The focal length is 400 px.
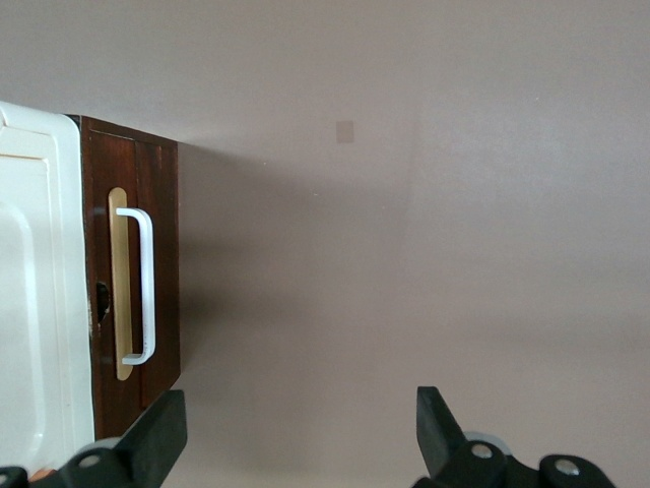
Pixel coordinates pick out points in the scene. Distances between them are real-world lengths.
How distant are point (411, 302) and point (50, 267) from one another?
426 millimetres

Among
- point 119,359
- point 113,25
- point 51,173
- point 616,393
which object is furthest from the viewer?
point 616,393

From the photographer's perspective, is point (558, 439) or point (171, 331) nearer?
point (171, 331)

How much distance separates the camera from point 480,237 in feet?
1.770

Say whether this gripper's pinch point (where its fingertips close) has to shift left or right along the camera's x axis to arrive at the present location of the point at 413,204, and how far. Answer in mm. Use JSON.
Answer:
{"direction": "right", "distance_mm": 129}

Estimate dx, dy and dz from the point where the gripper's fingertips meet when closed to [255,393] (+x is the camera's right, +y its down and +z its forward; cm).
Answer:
(-9.8, 16.6, 43.1)

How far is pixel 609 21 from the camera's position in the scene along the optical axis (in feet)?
1.601

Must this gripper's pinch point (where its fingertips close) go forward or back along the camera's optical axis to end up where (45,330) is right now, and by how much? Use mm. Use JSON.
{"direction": "forward", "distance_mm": 152}

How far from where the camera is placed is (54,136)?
31.2cm

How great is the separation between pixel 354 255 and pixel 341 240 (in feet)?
0.093

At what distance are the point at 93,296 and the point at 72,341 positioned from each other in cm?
4.5

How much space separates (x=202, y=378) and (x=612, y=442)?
24.55 inches

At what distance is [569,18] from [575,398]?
1.698 feet

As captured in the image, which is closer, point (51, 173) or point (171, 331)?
point (51, 173)

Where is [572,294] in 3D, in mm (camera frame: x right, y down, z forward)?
(343, 63, 549)

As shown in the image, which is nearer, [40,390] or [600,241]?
[40,390]

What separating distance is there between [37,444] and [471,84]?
23.25 inches

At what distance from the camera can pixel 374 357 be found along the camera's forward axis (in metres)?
0.577

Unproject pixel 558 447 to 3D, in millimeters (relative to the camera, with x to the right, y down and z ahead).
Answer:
(349, 300, 593)

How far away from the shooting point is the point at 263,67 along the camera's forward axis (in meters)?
0.512

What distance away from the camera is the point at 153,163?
1.555 feet

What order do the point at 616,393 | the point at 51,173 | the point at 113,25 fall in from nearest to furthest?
the point at 51,173 → the point at 113,25 → the point at 616,393

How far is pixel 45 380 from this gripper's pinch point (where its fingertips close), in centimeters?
27.4

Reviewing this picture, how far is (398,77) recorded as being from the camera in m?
0.507

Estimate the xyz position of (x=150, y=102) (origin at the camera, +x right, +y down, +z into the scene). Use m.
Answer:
(-0.237, -0.197, 0.525)

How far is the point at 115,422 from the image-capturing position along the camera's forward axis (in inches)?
16.71

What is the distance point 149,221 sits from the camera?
0.410m
